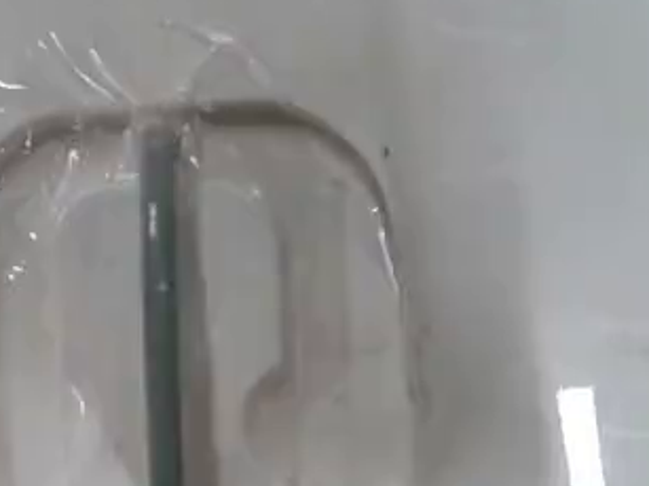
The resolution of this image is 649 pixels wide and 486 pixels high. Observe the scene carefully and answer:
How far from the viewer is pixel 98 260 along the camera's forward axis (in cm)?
17.7

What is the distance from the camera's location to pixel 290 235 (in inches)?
6.89

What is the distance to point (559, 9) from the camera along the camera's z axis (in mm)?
173

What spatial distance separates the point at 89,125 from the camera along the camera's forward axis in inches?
7.08

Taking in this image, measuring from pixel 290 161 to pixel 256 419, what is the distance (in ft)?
0.184

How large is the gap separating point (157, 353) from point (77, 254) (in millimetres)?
31

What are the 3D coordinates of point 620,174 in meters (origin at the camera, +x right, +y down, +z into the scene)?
(0.059, -0.014, 0.174)

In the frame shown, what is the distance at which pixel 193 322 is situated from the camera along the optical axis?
17.4 centimetres

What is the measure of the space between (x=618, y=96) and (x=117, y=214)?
0.107 meters

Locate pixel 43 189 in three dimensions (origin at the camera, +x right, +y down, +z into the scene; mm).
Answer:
(-64, -12, 180)

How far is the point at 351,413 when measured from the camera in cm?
17.6

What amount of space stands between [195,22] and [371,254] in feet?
0.211

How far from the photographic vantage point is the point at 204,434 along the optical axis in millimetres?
176

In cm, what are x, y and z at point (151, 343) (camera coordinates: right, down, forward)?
(-3.6, 2.1, 16.7)

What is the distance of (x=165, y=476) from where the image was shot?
0.152m

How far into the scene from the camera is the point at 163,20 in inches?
7.09

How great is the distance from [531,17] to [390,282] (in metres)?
0.061

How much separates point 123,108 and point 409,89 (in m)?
0.062
